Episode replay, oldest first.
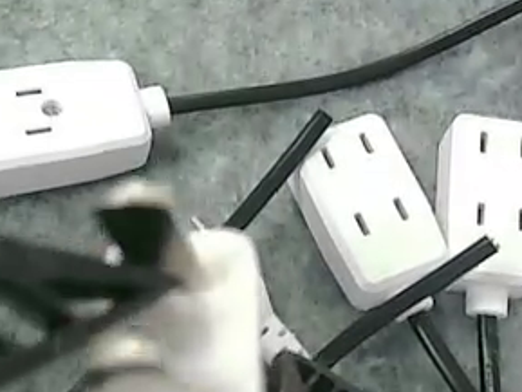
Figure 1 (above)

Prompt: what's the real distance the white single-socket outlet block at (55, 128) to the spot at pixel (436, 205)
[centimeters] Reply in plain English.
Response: The spot at pixel (436, 205) lies at a distance from the white single-socket outlet block at (55, 128) of about 10.9 cm.

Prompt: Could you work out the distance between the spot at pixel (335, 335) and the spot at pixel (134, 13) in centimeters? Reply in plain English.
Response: The spot at pixel (335, 335) and the spot at pixel (134, 13) sit about 12.1 cm from each other.

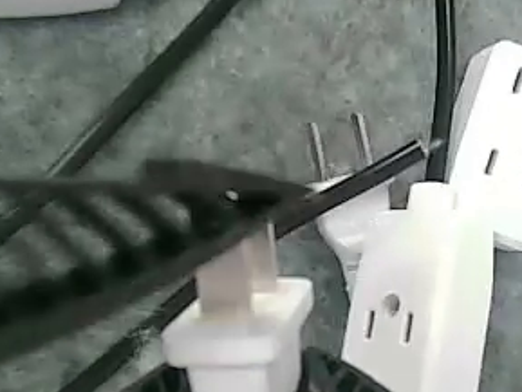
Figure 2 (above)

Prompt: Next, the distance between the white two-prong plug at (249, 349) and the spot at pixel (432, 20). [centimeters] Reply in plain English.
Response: The real-world distance between the white two-prong plug at (249, 349) and the spot at pixel (432, 20) is approximately 15.0 cm.

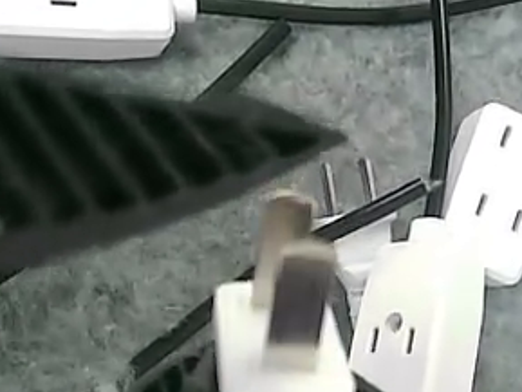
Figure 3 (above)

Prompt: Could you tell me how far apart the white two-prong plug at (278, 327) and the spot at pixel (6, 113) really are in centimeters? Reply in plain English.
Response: The estimated distance from the spot at pixel (6, 113) to the white two-prong plug at (278, 327) is 4.1 cm.

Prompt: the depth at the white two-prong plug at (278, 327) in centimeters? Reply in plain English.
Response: The distance from the camera to the white two-prong plug at (278, 327) comes out to 9.7 cm.

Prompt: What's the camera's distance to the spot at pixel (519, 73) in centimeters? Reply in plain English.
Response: Looking through the camera, the spot at pixel (519, 73) is about 26.3 cm away.

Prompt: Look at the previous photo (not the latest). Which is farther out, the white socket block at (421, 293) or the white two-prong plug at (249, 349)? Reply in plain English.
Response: Of the pair the white socket block at (421, 293) and the white two-prong plug at (249, 349), the one farther out is the white socket block.

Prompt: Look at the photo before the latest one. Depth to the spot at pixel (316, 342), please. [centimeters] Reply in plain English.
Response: Looking through the camera, the spot at pixel (316, 342) is about 21.4 cm away.

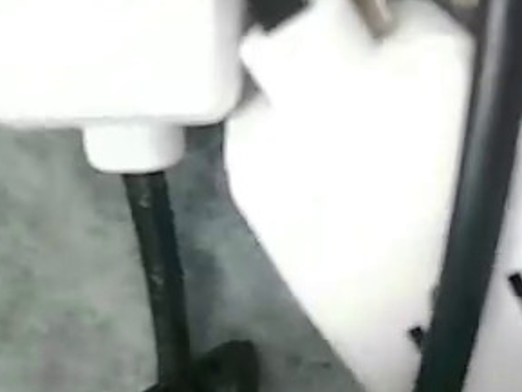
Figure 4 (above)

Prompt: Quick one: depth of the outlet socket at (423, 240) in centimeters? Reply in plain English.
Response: The depth at the outlet socket at (423, 240) is 9.0 cm.

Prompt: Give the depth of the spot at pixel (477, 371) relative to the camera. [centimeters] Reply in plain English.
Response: Relative to the camera, the spot at pixel (477, 371) sits at a depth of 9.4 cm.

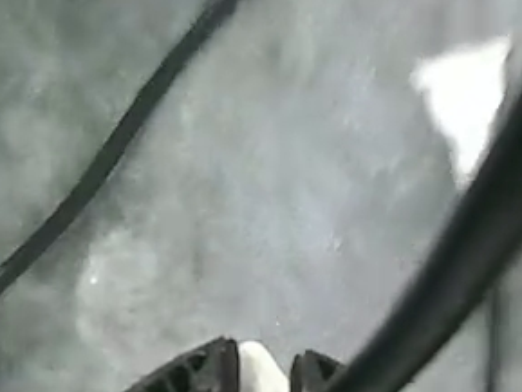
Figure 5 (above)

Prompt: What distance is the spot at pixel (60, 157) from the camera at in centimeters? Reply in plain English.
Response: From where the picture was taken, the spot at pixel (60, 157) is about 22.5 cm away.

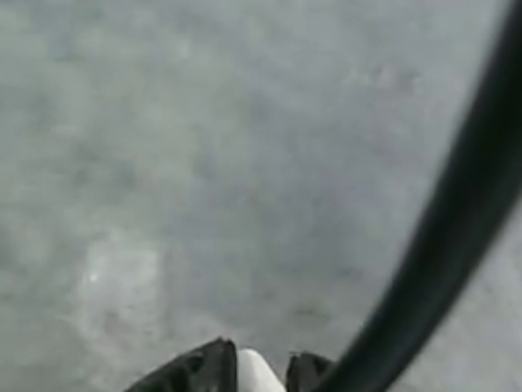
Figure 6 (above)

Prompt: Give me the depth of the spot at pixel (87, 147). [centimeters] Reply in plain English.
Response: Relative to the camera, the spot at pixel (87, 147) sits at a depth of 25.6 cm.

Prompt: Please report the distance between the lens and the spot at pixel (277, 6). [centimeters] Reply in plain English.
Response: Looking through the camera, the spot at pixel (277, 6) is about 28.8 cm away.

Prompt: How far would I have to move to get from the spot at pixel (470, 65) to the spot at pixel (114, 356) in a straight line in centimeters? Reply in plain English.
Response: Going straight from the spot at pixel (470, 65) to the spot at pixel (114, 356) covers 18.9 cm.

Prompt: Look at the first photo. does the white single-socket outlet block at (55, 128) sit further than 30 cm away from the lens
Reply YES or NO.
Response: NO.

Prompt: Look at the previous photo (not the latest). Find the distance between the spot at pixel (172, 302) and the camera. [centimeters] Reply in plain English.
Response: Along the camera's viewing axis, the spot at pixel (172, 302) is 23.0 cm out.

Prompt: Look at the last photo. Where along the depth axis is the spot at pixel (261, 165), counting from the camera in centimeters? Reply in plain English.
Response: The depth of the spot at pixel (261, 165) is 29.5 cm.

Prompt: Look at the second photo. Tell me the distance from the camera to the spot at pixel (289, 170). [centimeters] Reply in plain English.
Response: The z-distance from the camera to the spot at pixel (289, 170) is 21.5 cm.

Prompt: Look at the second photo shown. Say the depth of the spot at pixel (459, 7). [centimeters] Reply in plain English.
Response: Seen from the camera, the spot at pixel (459, 7) lies at a depth of 22.6 cm.

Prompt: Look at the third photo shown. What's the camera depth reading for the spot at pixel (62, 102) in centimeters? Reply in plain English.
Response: The camera is separated from the spot at pixel (62, 102) by 7.4 cm.

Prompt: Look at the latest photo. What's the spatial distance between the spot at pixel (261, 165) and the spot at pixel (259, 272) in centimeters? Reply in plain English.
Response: Straight-line distance, the spot at pixel (261, 165) to the spot at pixel (259, 272): 4.0 cm.

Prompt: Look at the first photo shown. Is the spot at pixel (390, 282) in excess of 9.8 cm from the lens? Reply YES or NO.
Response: YES.

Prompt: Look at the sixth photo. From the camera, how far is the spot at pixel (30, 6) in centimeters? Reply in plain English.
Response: Seen from the camera, the spot at pixel (30, 6) lies at a depth of 23.8 cm.

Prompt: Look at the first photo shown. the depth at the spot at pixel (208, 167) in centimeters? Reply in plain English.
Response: The spot at pixel (208, 167) is at a depth of 24.4 cm.

